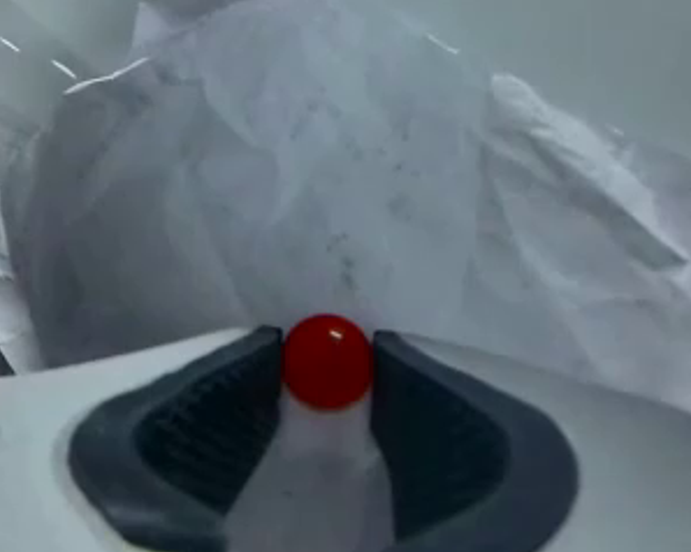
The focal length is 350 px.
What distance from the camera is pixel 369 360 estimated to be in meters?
0.130

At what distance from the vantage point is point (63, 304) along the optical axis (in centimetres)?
12.2

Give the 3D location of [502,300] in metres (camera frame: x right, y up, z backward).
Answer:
(0.049, -0.009, -0.110)

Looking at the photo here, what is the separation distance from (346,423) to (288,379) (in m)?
0.023

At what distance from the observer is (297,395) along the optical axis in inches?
4.63

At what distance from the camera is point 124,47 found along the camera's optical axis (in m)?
0.142

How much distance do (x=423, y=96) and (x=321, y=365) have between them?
104 mm

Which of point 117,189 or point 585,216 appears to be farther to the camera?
point 117,189

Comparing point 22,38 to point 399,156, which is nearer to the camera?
point 399,156

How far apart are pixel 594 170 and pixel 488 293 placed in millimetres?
55

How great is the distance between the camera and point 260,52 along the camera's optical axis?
121mm

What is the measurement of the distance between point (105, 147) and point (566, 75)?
20.1 centimetres

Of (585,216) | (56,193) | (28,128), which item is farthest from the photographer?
(28,128)

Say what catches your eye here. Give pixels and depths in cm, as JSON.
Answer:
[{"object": "small round red magnet", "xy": [328, 362], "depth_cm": 12.5}, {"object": "paper", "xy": [351, 144], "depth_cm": 12.1}]

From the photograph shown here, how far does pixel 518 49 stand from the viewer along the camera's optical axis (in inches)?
4.59

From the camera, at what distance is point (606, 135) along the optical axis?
0.357 feet

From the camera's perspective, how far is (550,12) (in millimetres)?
115

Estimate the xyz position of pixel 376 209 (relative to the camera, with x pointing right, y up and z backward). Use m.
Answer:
(0.011, 0.022, -0.119)
